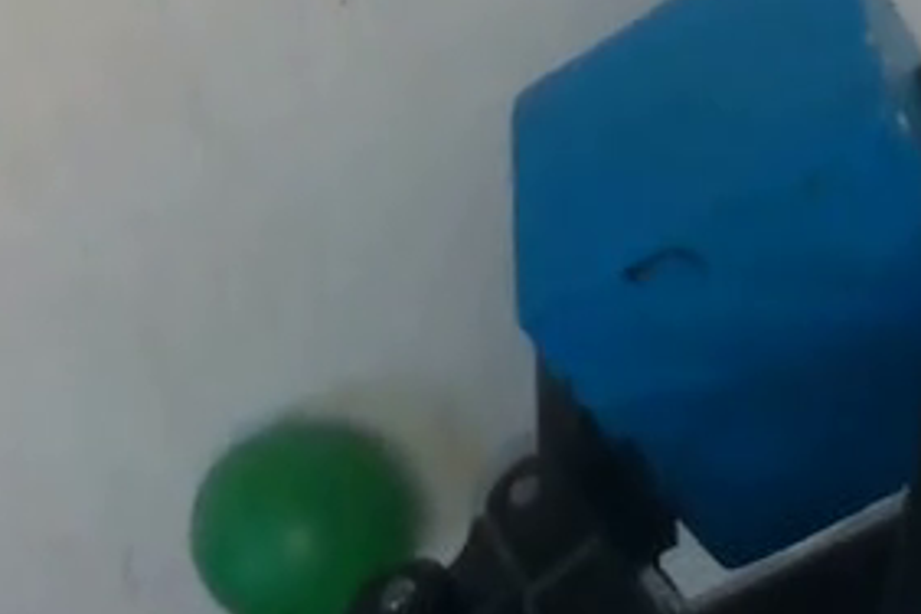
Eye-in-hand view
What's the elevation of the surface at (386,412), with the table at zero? Its height is 0 mm.
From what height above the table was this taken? The camera is at 325 mm.
